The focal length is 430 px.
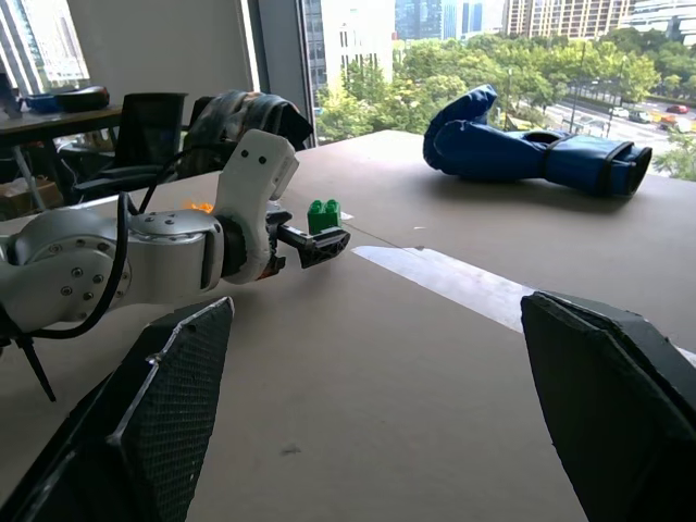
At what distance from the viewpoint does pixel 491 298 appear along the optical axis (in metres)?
0.34

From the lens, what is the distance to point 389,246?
0.44 m

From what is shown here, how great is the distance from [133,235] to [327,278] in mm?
169

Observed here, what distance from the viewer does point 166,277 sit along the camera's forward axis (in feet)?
0.91

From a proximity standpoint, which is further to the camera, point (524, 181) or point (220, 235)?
point (524, 181)

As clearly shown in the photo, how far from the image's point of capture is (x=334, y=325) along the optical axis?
1.063 ft

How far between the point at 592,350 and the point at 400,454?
17.2 centimetres

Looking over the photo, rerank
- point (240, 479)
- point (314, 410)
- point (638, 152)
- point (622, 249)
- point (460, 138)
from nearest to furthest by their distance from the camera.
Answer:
1. point (240, 479)
2. point (314, 410)
3. point (622, 249)
4. point (638, 152)
5. point (460, 138)

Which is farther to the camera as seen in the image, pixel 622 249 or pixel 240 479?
pixel 622 249

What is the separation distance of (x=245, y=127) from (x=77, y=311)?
34.03 inches

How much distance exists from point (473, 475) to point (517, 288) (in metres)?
0.18

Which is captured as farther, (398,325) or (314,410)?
(398,325)

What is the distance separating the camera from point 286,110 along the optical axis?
41.97 inches

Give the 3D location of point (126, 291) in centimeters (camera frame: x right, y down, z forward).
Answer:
(-13.3, 1.9, 27.0)

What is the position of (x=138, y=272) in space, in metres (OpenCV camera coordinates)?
(-0.126, 0.007, 0.270)

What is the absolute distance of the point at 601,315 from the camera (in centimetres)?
7.6

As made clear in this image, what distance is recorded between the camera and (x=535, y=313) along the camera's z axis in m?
0.09

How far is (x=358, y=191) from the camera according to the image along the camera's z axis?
1.963 feet

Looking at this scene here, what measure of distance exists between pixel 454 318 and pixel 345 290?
0.09 meters

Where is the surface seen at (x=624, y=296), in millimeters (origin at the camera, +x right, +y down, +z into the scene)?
(212, 26, 324)

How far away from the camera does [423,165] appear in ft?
2.25

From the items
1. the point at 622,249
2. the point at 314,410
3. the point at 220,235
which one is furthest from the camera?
the point at 622,249

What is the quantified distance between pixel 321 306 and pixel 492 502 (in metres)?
0.19
